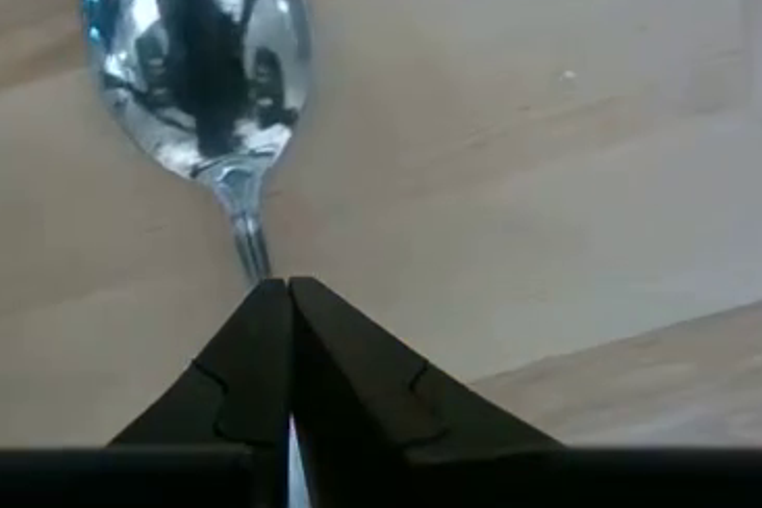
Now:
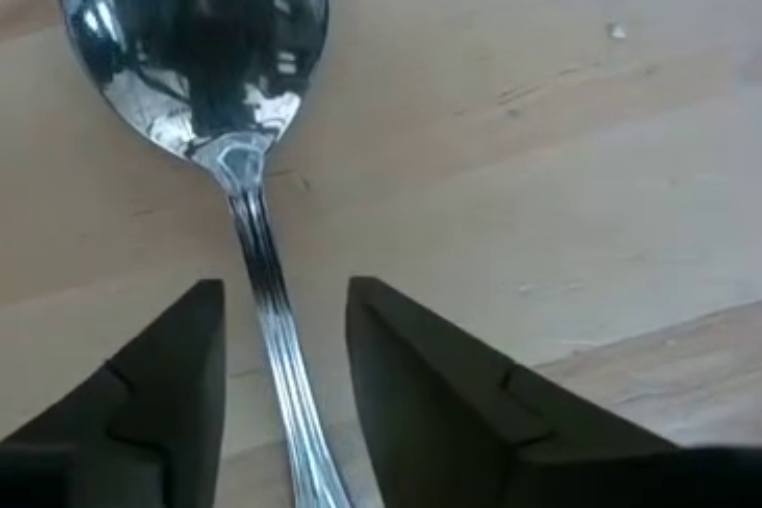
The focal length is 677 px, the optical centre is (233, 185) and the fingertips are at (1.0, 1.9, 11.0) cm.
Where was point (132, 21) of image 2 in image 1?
[145, 68]
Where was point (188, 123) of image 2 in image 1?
[193, 150]
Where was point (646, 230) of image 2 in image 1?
[605, 248]
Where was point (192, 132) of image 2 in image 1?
[197, 157]
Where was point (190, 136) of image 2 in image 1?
[195, 160]
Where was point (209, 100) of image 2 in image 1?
[210, 131]
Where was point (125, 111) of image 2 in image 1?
[141, 140]
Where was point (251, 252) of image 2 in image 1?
[248, 260]
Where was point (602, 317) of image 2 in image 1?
[572, 326]
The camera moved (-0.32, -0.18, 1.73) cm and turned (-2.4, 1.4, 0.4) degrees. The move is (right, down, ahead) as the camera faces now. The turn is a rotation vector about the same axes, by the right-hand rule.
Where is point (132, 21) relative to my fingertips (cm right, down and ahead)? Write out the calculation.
Same point in image 1: (145, 68)
Lens distortion: small, but the parallax is too slight for a reliable depth
Depth by eye ~ 9.2 cm
Right of the camera = (x - centre x) * depth / focal length = (132 - 233) * 9.2 / 677 = -1.4 cm
Down from the camera = (y - centre y) * depth / focal length = (21 - 185) * 9.2 / 677 = -2.2 cm
Offset = (right, down, depth) - fingertips = (-1.4, -2.2, 9.2) - (1.0, 1.9, 11.0) = (-2.4, -4.1, -1.8) cm
Between the fingers? no
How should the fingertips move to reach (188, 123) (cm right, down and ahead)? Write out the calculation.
Same point in image 1: (193, 150)
Lens distortion: small
With the camera's turn undone = (193, 150) rotated by (2.4, -1.4, -0.4) degrees = (176, 122)
Shift in x = 176 - 188 = -12 px
Pixels from centre = 176 - 233 = -57 px
Depth = (focal length * move right - pixels from centre * move ahead) / shift = (677 * (-0.32) - (-57) * 1.73) / (-12) = (-216.64 - (-98.61)) / (-12) = -118.03 / (-12) = 9.8 cm
Right of the camera = (x - centre x) * depth / focal length = (188 - 233) * 9.8 / 677 = -0.7 cm
Down from the camera = (y - centre y) * depth / focal length = (123 - 185) * 9.8 / 677 = -0.9 cm
Offset = (right, down, depth) - fingertips = (-0.7, -0.9, 9.8) - (1.0, 1.9, 11.0) = (-1.7, -2.8, -1.2) cm
Between the fingers? no
